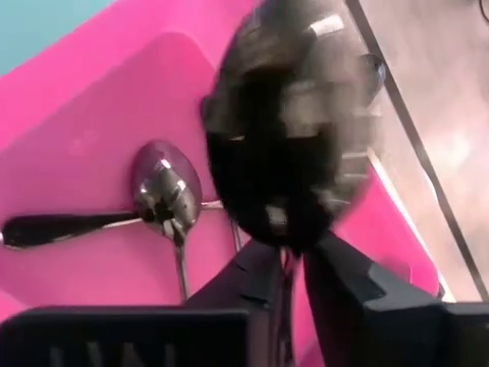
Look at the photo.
What horizontal-and-vertical displacement aligns the gripper with the glossy pink bin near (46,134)? Answer in centimetres.
=> 12.3 cm to the left and 2.0 cm up
how far away is the glossy pink bin from the camera in this shot
Answer in centimetres.
=> 16.8 cm
